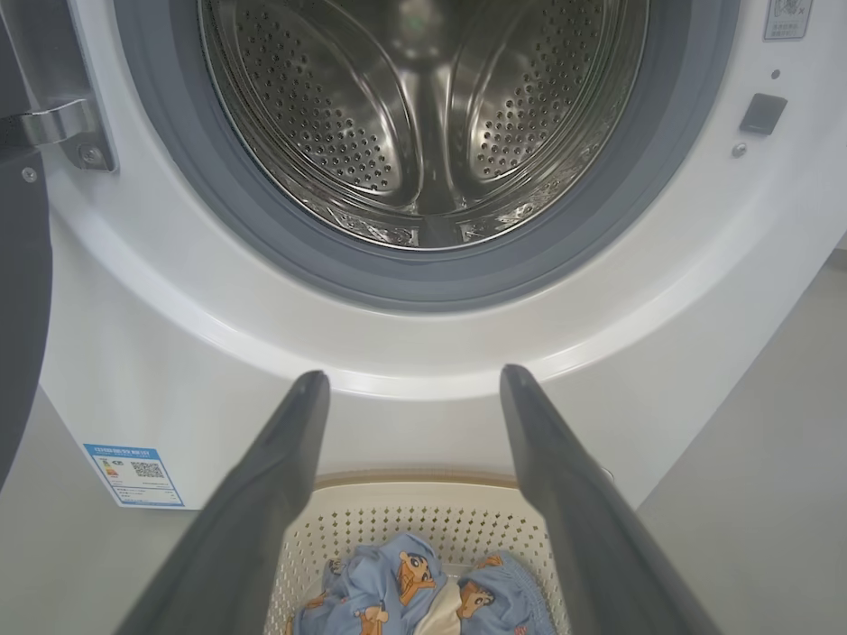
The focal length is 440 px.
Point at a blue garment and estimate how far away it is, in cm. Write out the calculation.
Position in the image: (501, 597)
Edges: (461, 593), (541, 593)
Apparent size = 541 − 461 = 80 px
Real size ≈ 7.8 cm
Distance = focal length × real size / apparent size = 440 × 7.8 / 80 = 42.9 cm
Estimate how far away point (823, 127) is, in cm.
25.6
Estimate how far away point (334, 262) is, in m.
0.318
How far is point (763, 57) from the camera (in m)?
0.244
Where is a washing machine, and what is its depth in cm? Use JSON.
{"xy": [229, 187], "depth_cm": 27.7}
